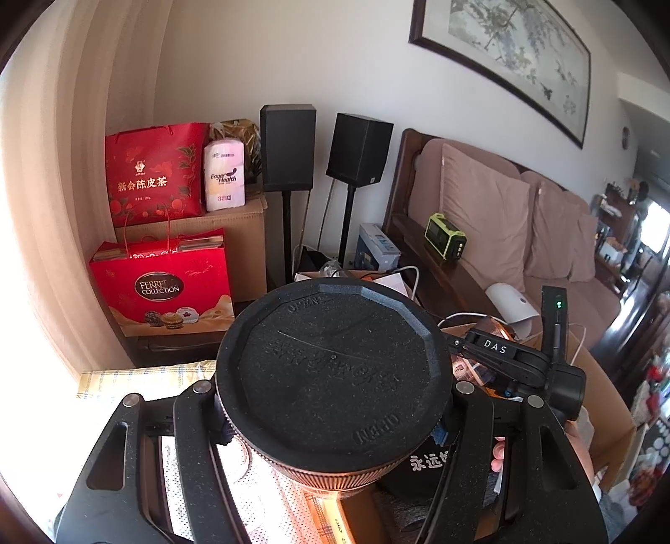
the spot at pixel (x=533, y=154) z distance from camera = 106 centimeters
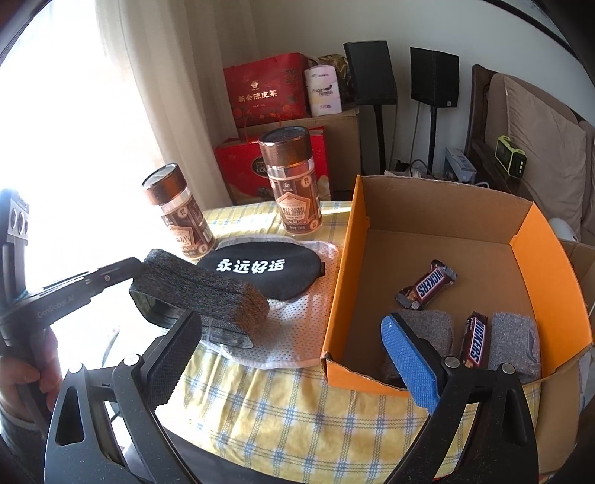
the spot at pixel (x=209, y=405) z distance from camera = 19 centimeters
